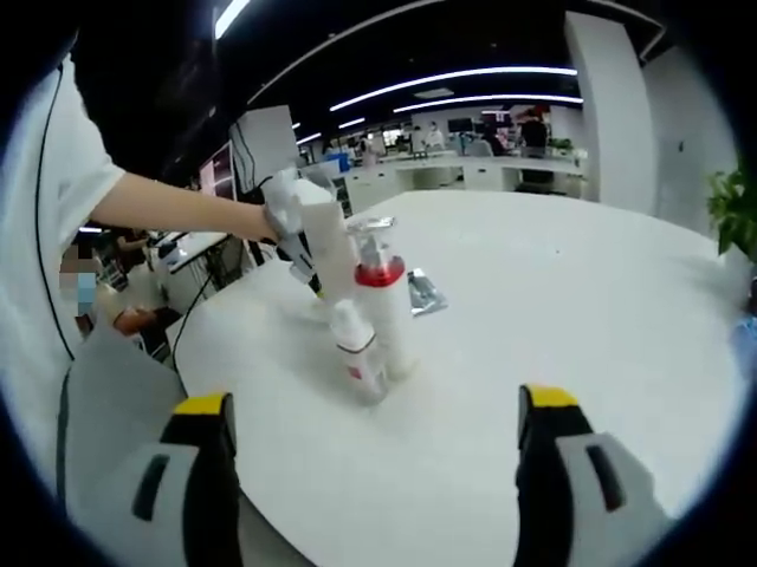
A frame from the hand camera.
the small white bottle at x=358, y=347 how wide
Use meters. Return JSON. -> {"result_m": 0.032}
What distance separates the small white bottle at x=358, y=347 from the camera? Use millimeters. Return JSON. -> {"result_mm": 195}
